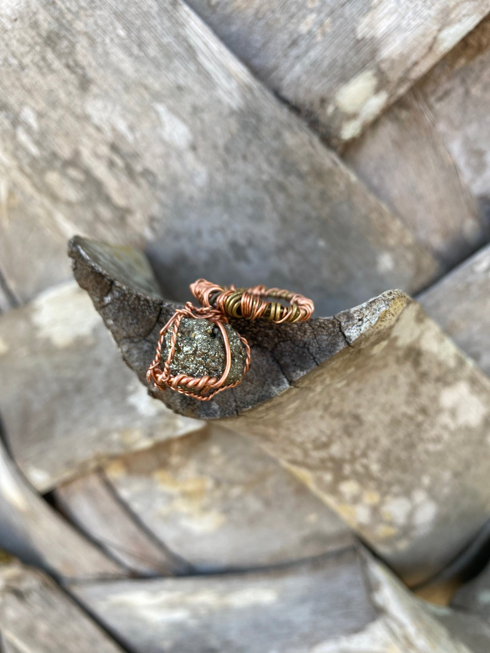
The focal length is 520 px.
(1) What's the range from the camera to the gold-toned wire coil at (253, 302)?
Options: 8.8 cm | 5.9 cm | 12.9 cm | 4.0 cm
Solution: 8.8 cm
(2) Let me know the depth of the spot at (401, 251).
Options: 11.5 cm | 20.0 cm | 6.7 cm | 34.6 cm
Solution: 11.5 cm
(3) What depth would a depth sensor at the camera report for the spot at (70, 22)?
Options: 26.2 cm | 16.2 cm | 10.1 cm
Solution: 10.1 cm
(4) Is the spot at (444, 486) in excess of 30 cm from the lens?
Options: No | Yes
Solution: No
